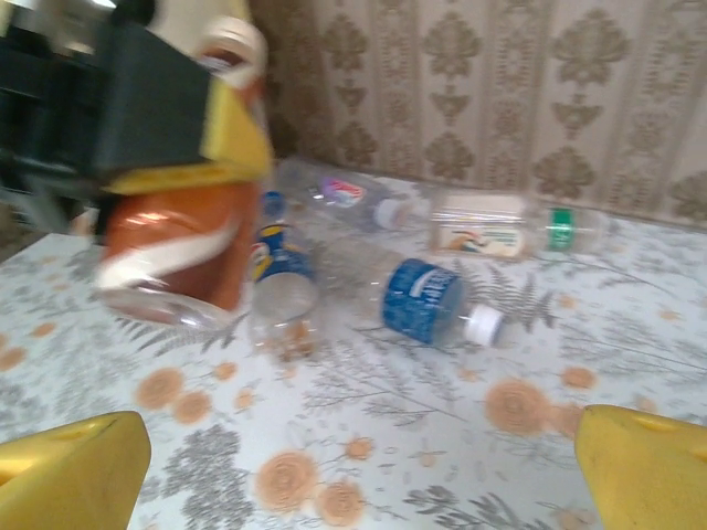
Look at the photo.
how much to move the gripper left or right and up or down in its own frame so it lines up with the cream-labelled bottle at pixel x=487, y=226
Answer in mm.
126 millimetres to the right, 69 millimetres down
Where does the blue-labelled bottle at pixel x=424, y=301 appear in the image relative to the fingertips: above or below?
Above
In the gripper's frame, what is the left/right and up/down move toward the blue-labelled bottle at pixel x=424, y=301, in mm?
52 millimetres to the right, 93 millimetres down
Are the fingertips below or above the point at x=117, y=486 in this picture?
Above
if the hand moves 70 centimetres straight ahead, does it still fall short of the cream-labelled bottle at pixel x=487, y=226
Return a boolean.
False
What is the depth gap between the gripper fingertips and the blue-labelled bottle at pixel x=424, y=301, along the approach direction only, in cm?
Approx. 21.6 centimetres
